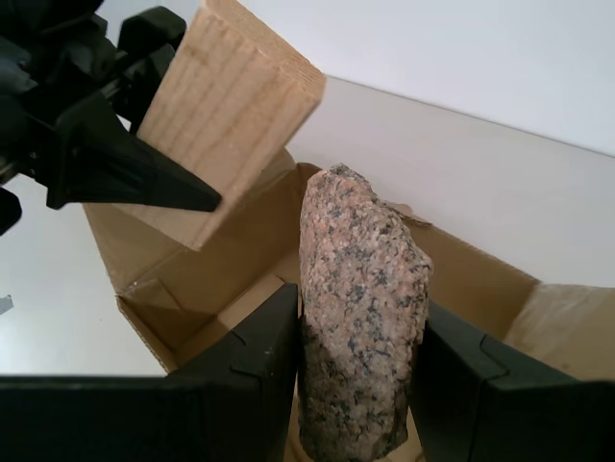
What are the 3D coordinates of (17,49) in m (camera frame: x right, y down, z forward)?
(-0.116, -0.071, 0.145)

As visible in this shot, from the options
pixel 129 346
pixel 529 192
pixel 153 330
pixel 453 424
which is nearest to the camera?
pixel 453 424

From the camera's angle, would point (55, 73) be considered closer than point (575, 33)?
Yes

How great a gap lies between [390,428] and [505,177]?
0.453 m

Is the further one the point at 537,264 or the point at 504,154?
the point at 504,154

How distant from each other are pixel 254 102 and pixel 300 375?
0.110 meters

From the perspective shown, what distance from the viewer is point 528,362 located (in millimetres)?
63

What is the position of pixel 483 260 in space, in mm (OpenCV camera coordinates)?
(118, 20, 260)

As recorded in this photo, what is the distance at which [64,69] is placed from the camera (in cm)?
15.9

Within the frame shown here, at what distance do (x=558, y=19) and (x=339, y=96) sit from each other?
0.327m

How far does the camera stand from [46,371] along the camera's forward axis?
14.25 inches

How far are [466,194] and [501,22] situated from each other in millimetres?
210

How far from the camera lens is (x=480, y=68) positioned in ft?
1.629

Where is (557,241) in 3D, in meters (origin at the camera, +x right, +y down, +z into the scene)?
(0.251, 0.011, 0.384)

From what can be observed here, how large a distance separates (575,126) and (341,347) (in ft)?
1.717

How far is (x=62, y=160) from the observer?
15.1 cm

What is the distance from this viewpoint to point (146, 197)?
16.9cm

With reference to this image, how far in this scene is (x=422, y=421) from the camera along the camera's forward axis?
0.266 ft

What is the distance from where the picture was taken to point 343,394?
0.250 ft

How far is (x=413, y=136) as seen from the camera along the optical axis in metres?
0.540

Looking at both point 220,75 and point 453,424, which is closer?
point 453,424

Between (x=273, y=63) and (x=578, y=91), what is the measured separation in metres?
0.448

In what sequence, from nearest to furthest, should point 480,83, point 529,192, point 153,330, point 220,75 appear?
point 220,75, point 153,330, point 529,192, point 480,83
